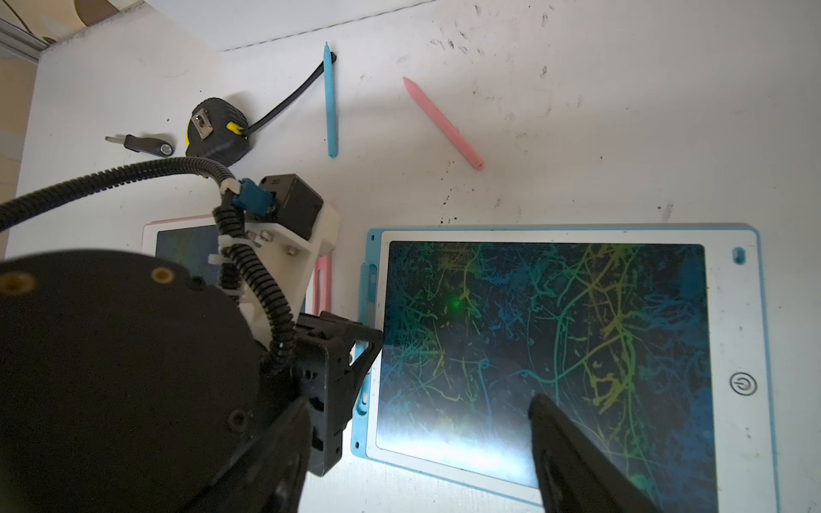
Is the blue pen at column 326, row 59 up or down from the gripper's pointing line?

up

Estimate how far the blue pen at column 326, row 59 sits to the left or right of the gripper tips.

left: 0.097 m

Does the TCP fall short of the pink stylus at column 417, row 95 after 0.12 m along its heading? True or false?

true

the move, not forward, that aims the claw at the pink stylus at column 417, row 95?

right: 0.000 m and up: 0.091 m

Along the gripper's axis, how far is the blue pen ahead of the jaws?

~0.295 m

